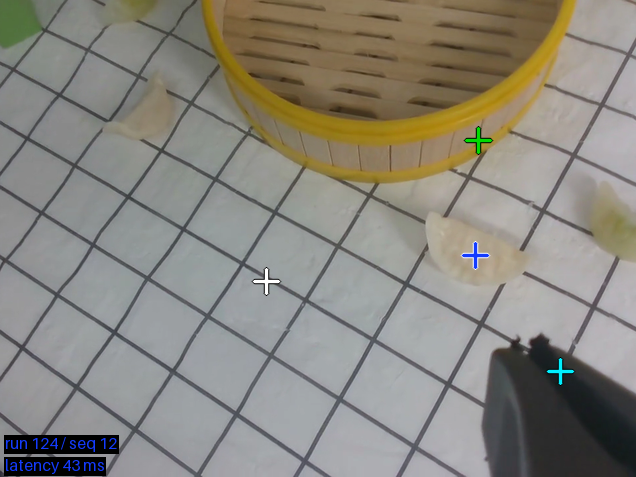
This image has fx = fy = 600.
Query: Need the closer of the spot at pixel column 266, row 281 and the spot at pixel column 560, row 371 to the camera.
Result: The spot at pixel column 560, row 371
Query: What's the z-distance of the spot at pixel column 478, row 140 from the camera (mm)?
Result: Approx. 370 millimetres
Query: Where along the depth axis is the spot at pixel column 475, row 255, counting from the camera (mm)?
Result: Approx. 351 millimetres
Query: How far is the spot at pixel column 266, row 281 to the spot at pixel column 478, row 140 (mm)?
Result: Approx. 156 millimetres
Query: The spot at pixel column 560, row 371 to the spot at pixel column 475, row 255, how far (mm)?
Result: Approx. 256 millimetres
